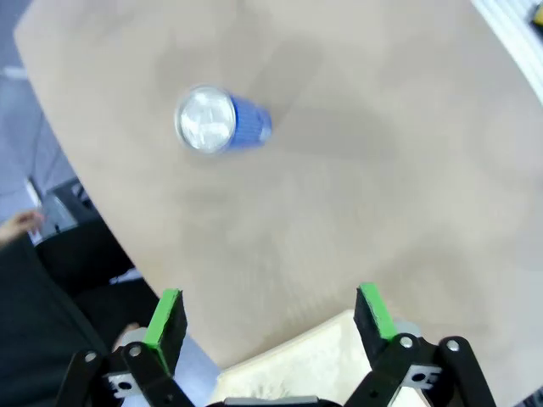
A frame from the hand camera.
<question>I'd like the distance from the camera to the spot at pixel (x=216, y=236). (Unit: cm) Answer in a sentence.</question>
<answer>The spot at pixel (x=216, y=236) is at a depth of 39 cm.</answer>
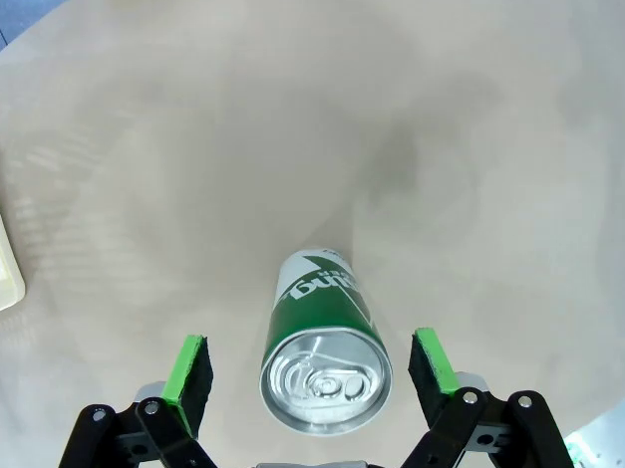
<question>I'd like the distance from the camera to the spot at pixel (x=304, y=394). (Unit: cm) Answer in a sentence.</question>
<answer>The spot at pixel (x=304, y=394) is at a depth of 13 cm.</answer>
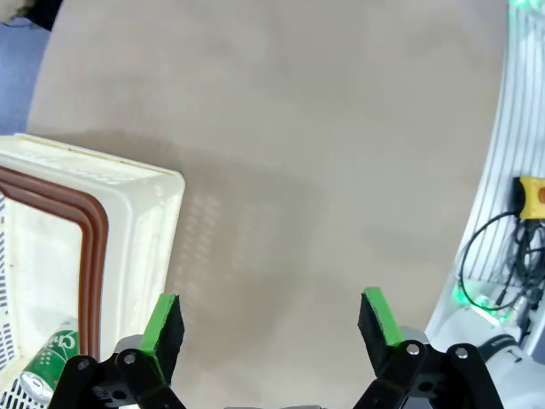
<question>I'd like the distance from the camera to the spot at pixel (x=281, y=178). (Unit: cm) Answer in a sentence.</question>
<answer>The spot at pixel (x=281, y=178) is at a depth of 36 cm.</answer>
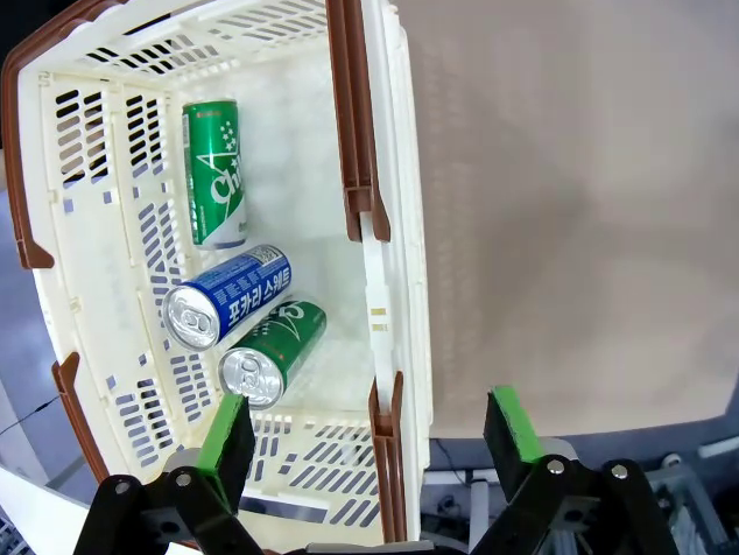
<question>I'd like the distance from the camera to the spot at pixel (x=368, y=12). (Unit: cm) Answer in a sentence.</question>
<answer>The spot at pixel (x=368, y=12) is at a depth of 15 cm.</answer>
